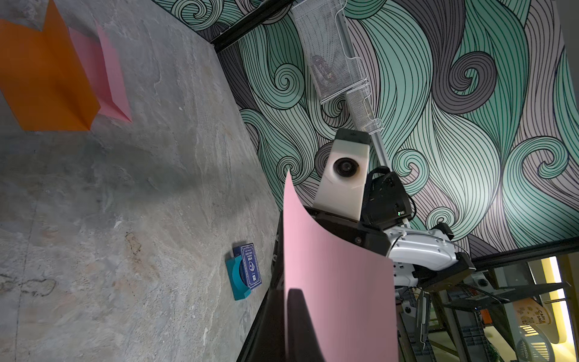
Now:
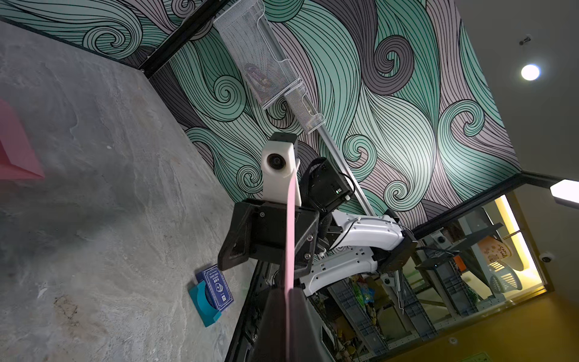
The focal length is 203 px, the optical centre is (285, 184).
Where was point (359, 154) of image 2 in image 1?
[409, 170]
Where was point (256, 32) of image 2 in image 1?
[330, 25]
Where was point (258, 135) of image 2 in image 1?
[307, 129]
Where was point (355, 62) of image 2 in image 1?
[427, 73]
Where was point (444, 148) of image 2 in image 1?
[509, 184]
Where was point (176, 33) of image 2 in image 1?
[252, 14]
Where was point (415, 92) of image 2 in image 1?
[488, 117]
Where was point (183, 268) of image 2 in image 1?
[224, 238]
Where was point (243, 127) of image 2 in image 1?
[294, 118]
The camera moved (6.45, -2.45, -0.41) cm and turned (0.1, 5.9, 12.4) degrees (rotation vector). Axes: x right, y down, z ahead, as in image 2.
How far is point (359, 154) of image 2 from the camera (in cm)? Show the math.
Same point in image 1: (409, 170)
Lens distortion: small
With the camera's turn undone = (409, 170) rotated by (-0.1, -5.9, -12.4) degrees = (377, 148)
Disparity in x = 377 - 359 = 18 px
Pixels from centre = 377 - 285 = 92 px
Depth = (focal length * move right - pixels from centre * move ahead) / disparity = (203 * 6.45 - 92 * (-0.41)) / 18 = (1309.35 - (-37.72)) / 18 = 1347.07 / 18 = 74.8 cm
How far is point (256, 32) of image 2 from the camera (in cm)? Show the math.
Same point in image 1: (330, 25)
Lens distortion: small, but non-square pixels can throw off triangulation
Estimated depth: about 62.5 cm
